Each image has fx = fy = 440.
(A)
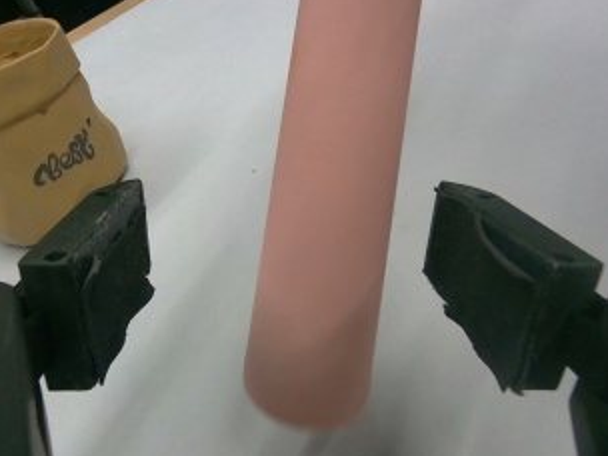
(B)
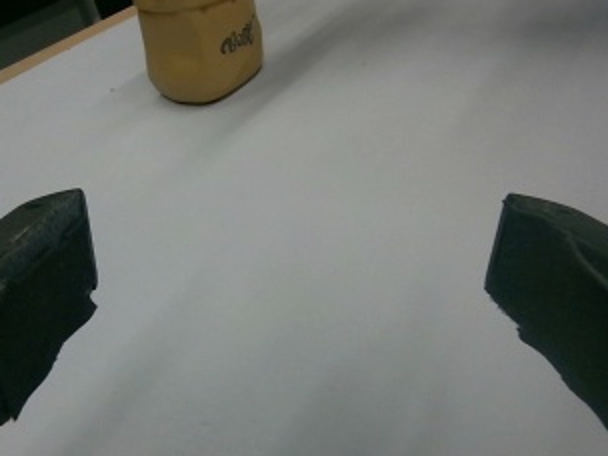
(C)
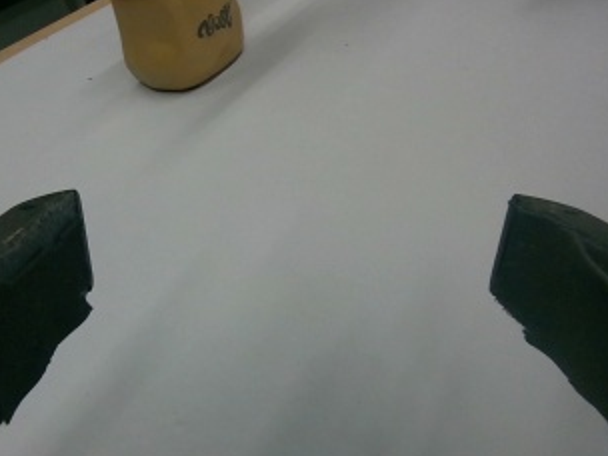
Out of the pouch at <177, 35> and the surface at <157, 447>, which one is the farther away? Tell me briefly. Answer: The pouch at <177, 35> lies farther out.
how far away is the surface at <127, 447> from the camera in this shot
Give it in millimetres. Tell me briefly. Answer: Looks like 128 millimetres.
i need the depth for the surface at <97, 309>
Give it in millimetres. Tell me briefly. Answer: Its depth is about 165 millimetres.
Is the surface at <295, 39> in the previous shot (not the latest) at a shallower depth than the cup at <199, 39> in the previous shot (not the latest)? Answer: no
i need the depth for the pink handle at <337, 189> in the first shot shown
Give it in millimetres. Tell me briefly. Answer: The pink handle at <337, 189> in the first shot shown sits about 99 millimetres away.
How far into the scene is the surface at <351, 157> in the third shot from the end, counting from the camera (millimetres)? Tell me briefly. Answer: Its depth is about 99 millimetres.
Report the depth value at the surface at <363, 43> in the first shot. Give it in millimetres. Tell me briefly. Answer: It's about 90 millimetres away.
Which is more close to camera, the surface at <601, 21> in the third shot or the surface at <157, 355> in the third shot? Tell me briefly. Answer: The surface at <157, 355> in the third shot.
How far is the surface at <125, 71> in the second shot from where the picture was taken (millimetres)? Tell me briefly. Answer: Maybe 346 millimetres.
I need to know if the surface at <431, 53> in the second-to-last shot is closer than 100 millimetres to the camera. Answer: no
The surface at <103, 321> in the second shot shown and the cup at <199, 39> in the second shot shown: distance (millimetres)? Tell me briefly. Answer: Best guess: 178 millimetres.
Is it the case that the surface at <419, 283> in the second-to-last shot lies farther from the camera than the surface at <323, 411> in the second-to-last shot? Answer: yes
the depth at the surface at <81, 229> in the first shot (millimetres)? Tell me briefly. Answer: I'd estimate 81 millimetres.
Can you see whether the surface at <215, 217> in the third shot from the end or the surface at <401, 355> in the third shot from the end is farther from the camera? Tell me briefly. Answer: The surface at <215, 217> in the third shot from the end is deeper.
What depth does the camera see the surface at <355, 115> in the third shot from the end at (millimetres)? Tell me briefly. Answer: It's about 99 millimetres away.
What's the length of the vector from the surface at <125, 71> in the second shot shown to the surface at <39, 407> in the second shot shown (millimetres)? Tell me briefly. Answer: I get 286 millimetres.
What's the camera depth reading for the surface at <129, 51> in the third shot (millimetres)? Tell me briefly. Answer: Approximately 266 millimetres.
